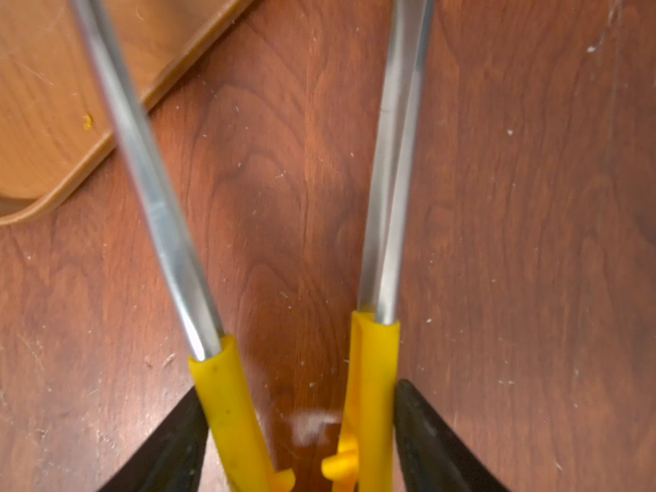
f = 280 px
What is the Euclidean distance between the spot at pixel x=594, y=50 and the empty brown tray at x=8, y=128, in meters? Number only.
0.248
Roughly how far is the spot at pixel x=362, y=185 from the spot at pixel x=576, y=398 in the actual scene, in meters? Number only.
0.119
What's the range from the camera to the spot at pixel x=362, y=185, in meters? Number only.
0.117
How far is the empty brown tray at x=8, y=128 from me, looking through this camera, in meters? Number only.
0.105
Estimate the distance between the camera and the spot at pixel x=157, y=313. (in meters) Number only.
0.111
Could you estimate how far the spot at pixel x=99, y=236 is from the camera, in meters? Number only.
0.109
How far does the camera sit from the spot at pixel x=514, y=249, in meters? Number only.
0.121
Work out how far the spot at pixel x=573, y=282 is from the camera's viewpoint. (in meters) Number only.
0.123
